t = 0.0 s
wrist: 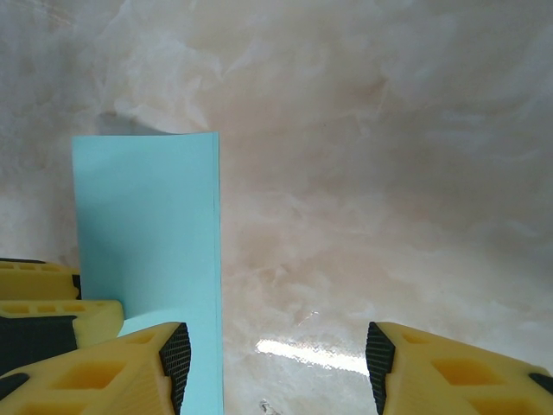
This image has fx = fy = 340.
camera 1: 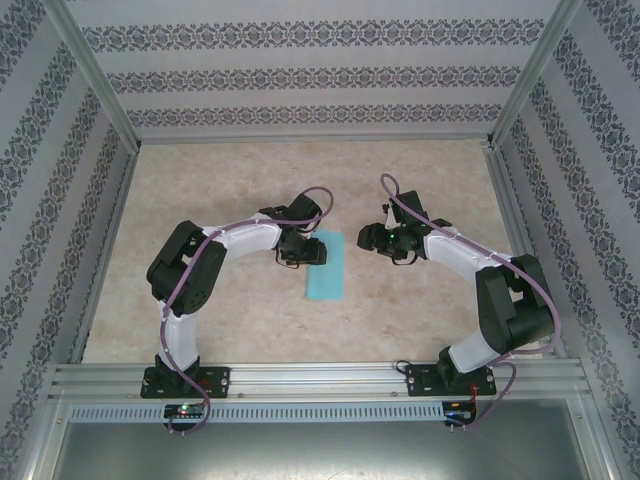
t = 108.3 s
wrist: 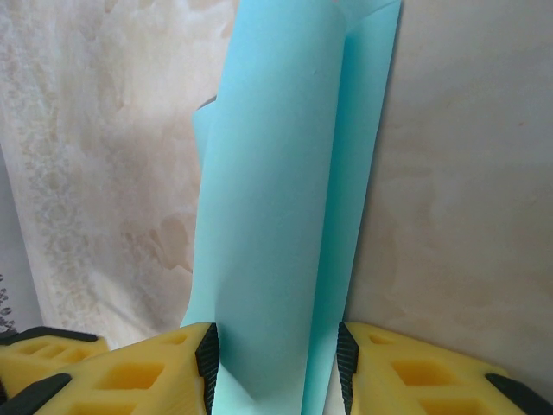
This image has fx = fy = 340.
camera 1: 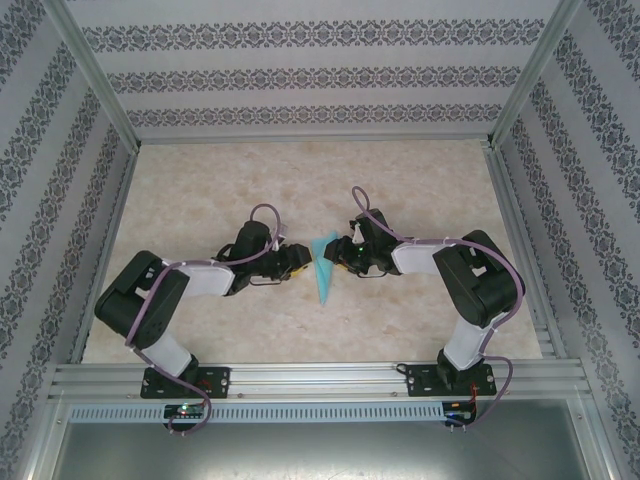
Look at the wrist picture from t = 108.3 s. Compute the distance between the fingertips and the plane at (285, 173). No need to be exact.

0.05 m

